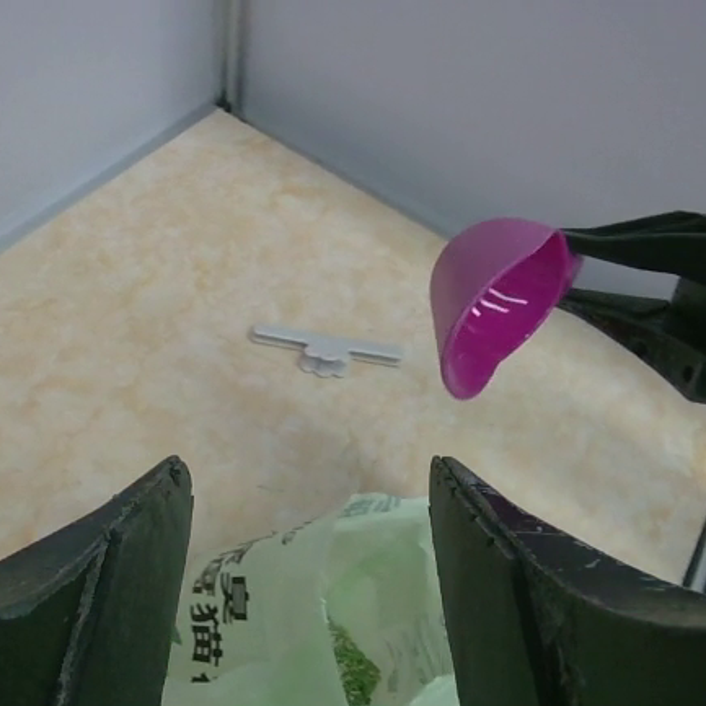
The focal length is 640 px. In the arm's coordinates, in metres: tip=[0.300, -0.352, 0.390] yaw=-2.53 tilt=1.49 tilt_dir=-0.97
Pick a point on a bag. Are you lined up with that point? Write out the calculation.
Bag: pixel (266, 653)
Going straight down, the gripper lands at: (281, 615)
Gap right in the image ≈ -0.004 m
Gap up in the image ≈ -0.009 m
Image right, in the arm's axes = (cos(yaw), sin(yaw)) = (cos(-2.53), sin(-2.53)) = (-0.819, -0.574)
Image up, in the arm's axes = (-sin(yaw), cos(yaw)) = (0.574, -0.819)
Move = gap right × image right + gap up × image up = -0.004 × (-0.819, -0.574) + (-0.009) × (0.574, -0.819) = (-0.002, 0.010) m
Target = tip + move = (0.300, -0.352) + (-0.002, 0.010) = (0.298, -0.342) m
Length of the move = √((-0.002)² + 0.010²) = 0.010 m
Lined up (within 0.02 m)? 0.010 < 0.02, so yes
